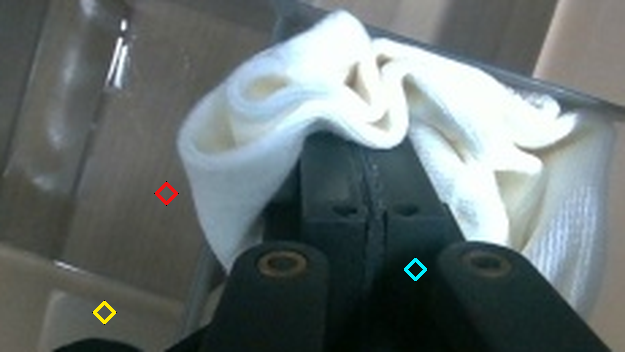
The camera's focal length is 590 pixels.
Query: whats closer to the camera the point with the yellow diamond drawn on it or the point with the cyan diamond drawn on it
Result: The point with the cyan diamond drawn on it
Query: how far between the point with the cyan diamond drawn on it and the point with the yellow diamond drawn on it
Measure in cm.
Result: Around 9.3 cm
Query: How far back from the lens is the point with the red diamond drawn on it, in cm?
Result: Around 14.0 cm
